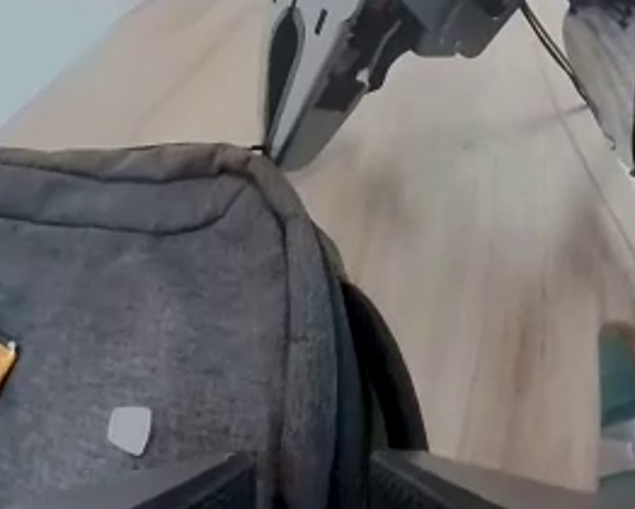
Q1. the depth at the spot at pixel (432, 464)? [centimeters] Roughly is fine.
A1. 8 cm

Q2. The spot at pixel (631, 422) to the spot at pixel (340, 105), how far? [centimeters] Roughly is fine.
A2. 21 cm

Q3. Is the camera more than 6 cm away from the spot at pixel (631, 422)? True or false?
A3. True

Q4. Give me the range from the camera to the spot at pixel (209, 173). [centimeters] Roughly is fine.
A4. 22 cm

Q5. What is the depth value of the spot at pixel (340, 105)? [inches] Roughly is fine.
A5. 7 in

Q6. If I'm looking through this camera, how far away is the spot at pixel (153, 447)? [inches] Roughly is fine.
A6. 5 in

